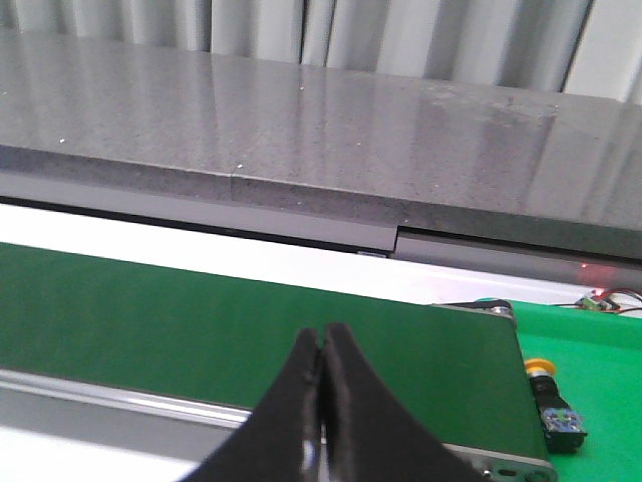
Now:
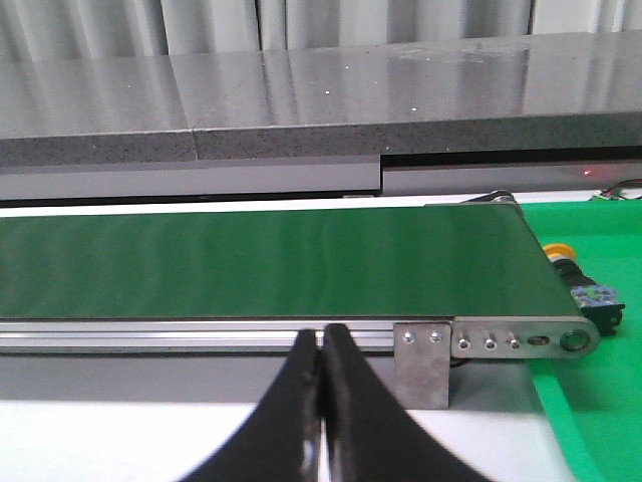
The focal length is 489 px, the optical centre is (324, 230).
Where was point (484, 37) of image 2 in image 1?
[517, 87]
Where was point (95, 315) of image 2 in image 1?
[140, 384]
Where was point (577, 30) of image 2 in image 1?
[608, 95]
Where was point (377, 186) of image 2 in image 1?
[391, 248]
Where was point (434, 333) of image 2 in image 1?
hidden
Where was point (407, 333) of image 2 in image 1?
hidden
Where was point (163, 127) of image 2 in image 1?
[203, 165]
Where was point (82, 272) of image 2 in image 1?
[129, 330]
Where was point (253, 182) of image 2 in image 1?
[278, 225]
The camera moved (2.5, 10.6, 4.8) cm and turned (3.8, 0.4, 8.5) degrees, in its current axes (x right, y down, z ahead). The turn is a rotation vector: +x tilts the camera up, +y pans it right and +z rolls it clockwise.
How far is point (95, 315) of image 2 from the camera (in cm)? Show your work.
Same point in image 1: (140, 384)
Lens distortion: small
With the camera's turn undone = (140, 384) rotated by (-3.8, -0.4, -8.5) degrees = (159, 448)
Shift in y = 448 - 315 = 133 px
Pixels from centre = 448 - 230 = 218 px
Depth = (focal length * move down - pixels from centre * move ahead) / shift = (489 * 10.6 - 218 * 4.8) / 133 = (5183.4 - 1046.4) / 133 = 4137 / 133 = 31.1 cm
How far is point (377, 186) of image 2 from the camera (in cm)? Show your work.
Same point in image 1: (391, 248)
Lens distortion: small
With the camera's turn undone = (391, 248) rotated by (-3.8, -0.4, -8.5) degrees = (392, 271)
Shift in y = 271 - 186 = 85 px
Pixels from centre = 271 - 230 = 41 px
Depth = (focal length * move down - pixels from centre * move ahead) / shift = (489 * 10.6 - 41 * 4.8) / 85 = (5183.4 - 196.8) / 85 = 4986.6 / 85 = 58.7 cm
